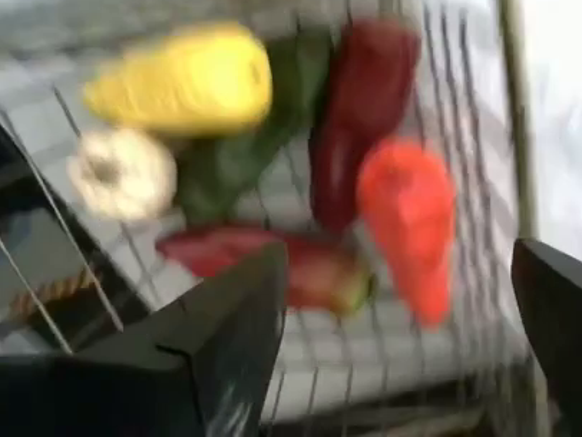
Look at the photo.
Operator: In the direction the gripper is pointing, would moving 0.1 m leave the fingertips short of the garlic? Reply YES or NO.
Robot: NO
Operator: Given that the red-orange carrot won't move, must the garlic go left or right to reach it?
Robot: right
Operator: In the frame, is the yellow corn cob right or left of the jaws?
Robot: left
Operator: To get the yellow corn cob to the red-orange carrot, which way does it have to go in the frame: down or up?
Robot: down
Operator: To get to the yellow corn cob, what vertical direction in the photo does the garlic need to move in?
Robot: up
